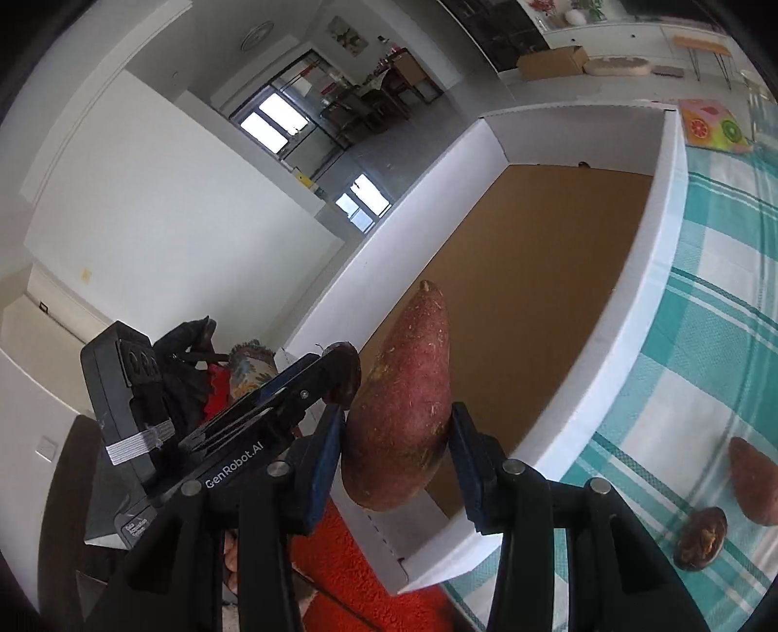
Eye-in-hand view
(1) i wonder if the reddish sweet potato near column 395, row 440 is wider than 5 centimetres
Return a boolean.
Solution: False
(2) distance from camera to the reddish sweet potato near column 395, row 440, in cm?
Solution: 9.1 centimetres.
